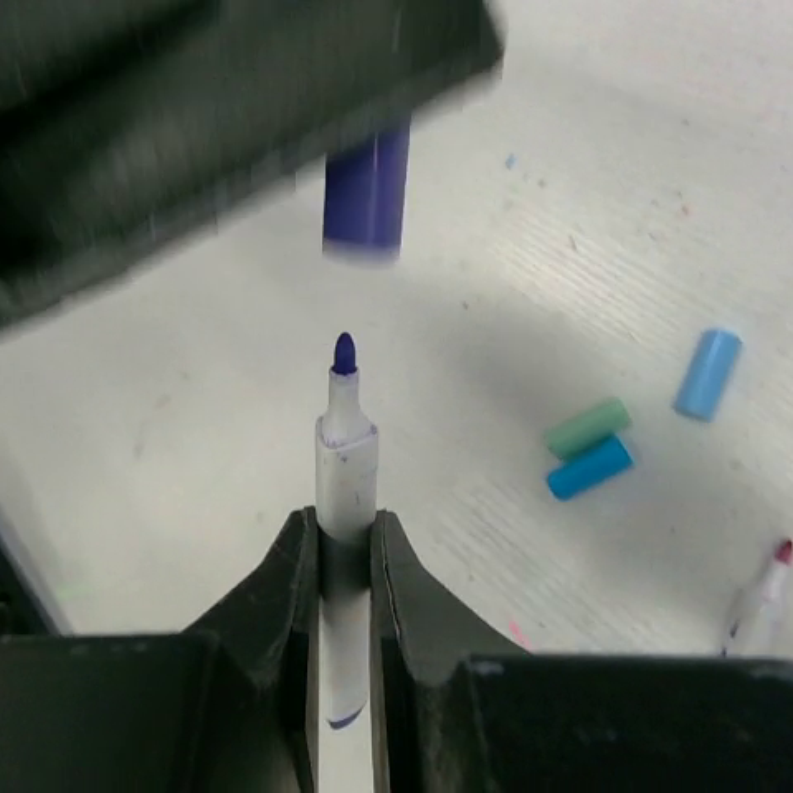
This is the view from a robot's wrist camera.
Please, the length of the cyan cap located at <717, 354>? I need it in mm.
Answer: Roughly 32 mm.
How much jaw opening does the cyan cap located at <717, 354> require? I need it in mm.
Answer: My estimate is 13 mm.
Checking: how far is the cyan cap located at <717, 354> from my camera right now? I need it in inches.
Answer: Roughly 8.8 in from the viewpoint.
